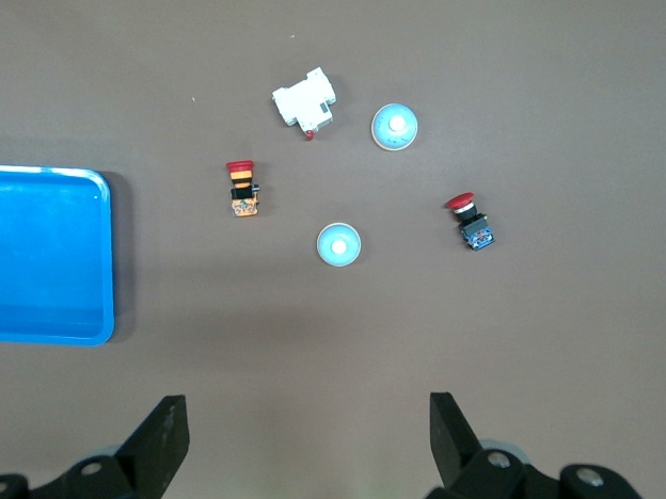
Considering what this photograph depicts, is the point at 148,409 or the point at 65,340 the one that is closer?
the point at 65,340

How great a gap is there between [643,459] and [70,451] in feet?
3.005

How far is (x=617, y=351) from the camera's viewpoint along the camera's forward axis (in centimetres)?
61.6

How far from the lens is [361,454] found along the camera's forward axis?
65.4 cm

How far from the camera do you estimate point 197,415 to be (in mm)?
657

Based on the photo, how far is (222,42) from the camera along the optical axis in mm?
584

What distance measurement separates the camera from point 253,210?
58.8 cm

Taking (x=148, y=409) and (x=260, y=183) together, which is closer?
(x=260, y=183)

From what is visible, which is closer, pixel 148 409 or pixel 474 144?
pixel 474 144

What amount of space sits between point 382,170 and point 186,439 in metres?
0.500

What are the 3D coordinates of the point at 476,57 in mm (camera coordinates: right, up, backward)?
(200, 269, -573)

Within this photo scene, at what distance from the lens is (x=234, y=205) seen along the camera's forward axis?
1.918ft

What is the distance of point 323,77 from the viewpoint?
0.553 m

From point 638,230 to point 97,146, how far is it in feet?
2.634

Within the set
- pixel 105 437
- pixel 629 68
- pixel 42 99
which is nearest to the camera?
pixel 629 68

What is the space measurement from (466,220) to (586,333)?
25.8cm

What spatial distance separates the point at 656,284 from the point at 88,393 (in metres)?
0.893

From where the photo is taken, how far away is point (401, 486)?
659 mm

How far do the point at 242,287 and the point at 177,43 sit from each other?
36.4cm

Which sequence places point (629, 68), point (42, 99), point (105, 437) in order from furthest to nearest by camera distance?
point (105, 437)
point (42, 99)
point (629, 68)

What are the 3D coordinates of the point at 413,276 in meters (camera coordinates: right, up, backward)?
(0.120, -0.041, -0.615)

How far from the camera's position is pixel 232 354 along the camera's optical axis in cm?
64.1

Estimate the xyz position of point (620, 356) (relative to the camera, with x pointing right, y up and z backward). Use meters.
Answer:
(0.436, -0.163, -0.617)
